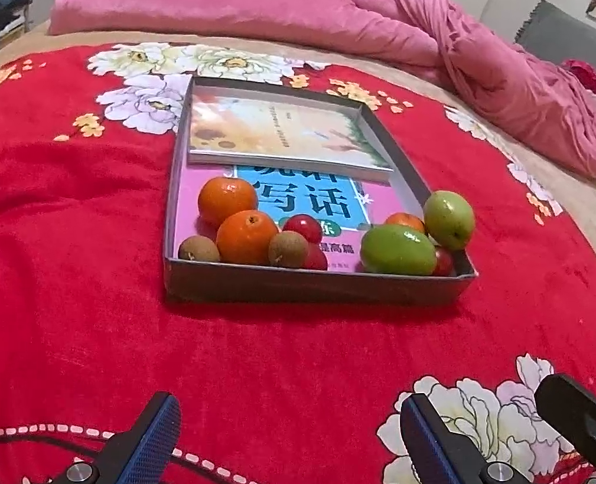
The photo places point (36, 58) at a depth of 0.419 metres.
The camera sees point (194, 193) at a depth of 0.281 metres.
The segment joining point (36, 58) and point (547, 385) has a length of 0.693 metres.
